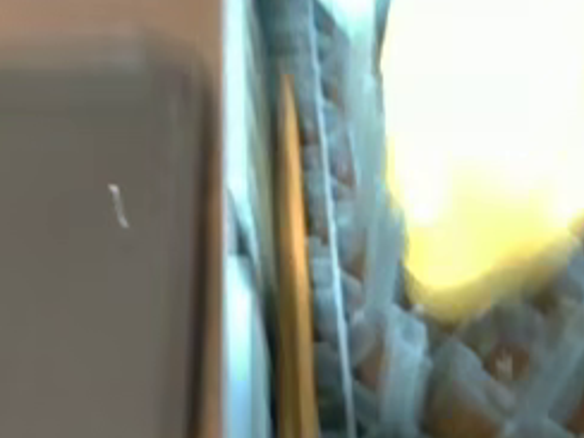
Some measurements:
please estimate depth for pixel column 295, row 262 About 347 millimeters from the camera.
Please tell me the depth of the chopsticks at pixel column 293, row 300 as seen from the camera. It's roughly 336 millimeters from the lens.
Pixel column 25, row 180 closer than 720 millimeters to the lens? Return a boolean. True
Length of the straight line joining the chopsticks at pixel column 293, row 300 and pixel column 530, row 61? 137 millimeters or so.
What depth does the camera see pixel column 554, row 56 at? 248 millimeters, roughly.
